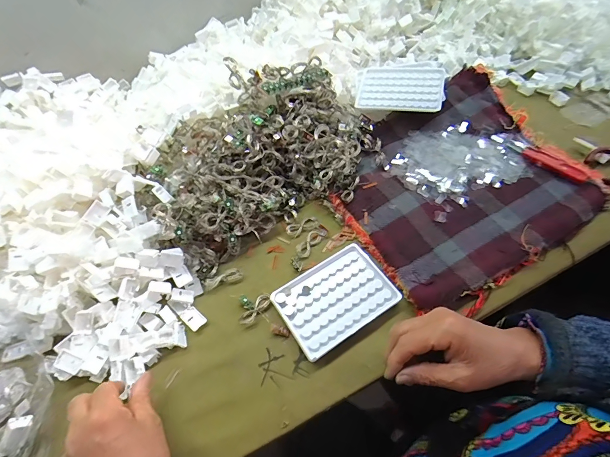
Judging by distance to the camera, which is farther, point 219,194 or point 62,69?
point 62,69

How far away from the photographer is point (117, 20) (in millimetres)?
570

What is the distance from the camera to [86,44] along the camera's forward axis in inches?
22.78

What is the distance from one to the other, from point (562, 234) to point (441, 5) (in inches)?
21.49

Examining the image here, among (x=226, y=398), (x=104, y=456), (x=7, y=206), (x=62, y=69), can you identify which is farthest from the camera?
(x=62, y=69)

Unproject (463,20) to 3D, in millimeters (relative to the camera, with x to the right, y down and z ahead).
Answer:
(310, -406, 663)

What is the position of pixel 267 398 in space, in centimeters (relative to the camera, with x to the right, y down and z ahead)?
(-4.1, 18.3, 36.5)

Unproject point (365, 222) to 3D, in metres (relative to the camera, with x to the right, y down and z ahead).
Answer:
(0.082, -0.008, 0.461)

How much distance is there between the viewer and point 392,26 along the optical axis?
64.7 cm

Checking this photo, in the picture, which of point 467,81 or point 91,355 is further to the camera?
point 467,81

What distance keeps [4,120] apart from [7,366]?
0.394 metres

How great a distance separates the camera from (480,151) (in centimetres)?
50.4

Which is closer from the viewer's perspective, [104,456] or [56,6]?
[104,456]

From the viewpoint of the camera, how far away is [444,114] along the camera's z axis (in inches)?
20.76

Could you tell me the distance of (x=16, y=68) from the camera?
55.4 cm

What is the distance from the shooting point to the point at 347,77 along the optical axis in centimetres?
59.7

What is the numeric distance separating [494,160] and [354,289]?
0.290 metres

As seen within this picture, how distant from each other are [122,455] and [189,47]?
0.630 metres

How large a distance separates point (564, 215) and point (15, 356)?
0.709 m

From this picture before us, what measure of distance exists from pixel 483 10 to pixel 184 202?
2.175 ft

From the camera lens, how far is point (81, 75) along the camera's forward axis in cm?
59.0

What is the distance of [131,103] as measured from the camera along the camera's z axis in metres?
0.580

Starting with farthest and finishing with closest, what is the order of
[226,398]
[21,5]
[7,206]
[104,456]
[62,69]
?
[62,69]
[21,5]
[7,206]
[226,398]
[104,456]
